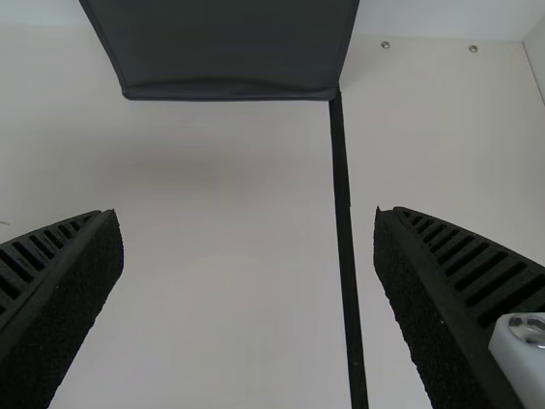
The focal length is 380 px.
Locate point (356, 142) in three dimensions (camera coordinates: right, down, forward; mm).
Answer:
(112, -83, 505)

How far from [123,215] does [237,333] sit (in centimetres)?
19.4

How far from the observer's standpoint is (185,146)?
0.495m

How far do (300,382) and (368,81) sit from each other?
0.409 m

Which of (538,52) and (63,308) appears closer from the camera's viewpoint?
(63,308)

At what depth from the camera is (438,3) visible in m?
0.532

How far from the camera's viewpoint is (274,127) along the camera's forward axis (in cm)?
51.1

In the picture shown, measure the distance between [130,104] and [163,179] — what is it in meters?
0.128

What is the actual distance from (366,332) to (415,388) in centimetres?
7.1

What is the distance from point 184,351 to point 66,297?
13.51 inches

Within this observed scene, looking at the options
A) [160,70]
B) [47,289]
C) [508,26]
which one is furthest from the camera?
[508,26]

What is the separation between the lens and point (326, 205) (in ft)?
1.535

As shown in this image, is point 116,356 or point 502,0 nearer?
point 116,356

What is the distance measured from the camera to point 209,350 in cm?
39.8

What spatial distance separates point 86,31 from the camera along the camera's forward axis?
569 mm

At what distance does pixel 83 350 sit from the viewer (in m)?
0.393

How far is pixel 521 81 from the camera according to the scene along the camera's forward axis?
0.559 m

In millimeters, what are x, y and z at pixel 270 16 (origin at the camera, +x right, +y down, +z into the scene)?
(-3, -198, 395)

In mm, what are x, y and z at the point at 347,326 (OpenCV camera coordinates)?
(81, 132, 412)

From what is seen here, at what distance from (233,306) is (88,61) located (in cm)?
41.3

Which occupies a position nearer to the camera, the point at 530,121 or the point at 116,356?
the point at 116,356

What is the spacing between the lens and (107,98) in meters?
0.522

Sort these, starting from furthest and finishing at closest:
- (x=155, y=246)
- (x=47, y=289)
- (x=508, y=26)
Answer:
(x=508, y=26) > (x=155, y=246) > (x=47, y=289)
